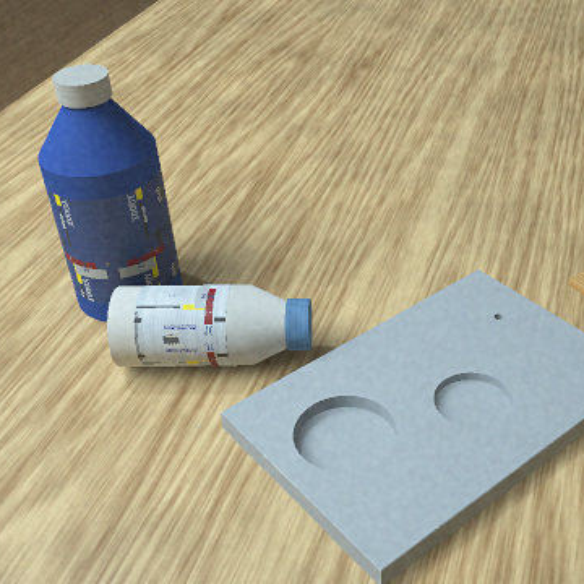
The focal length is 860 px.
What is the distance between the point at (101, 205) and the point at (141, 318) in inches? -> 2.8 in
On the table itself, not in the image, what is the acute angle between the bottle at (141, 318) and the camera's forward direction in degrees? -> 82°
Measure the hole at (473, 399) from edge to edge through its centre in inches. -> 1.7 in
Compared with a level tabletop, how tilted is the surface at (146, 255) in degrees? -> 90°
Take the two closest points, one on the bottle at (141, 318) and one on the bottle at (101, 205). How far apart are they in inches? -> 0.4 in
